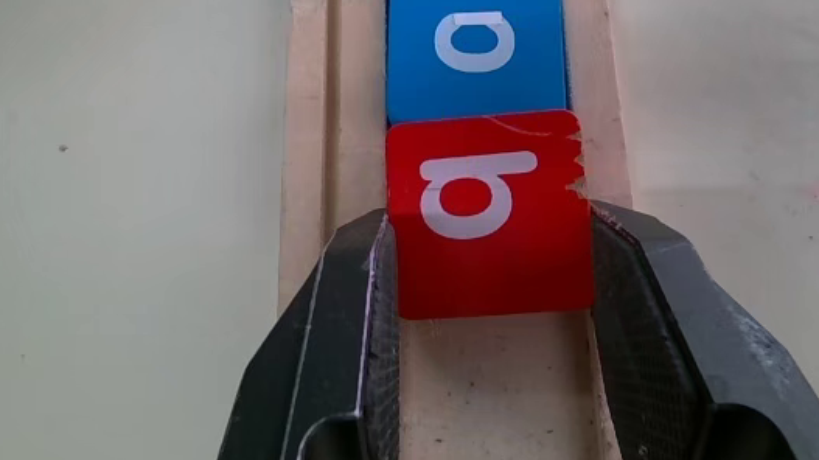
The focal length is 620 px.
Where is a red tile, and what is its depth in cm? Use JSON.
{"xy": [488, 207], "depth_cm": 9.6}
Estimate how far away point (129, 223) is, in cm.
11.5
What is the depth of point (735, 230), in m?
0.11
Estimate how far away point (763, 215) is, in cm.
10.9
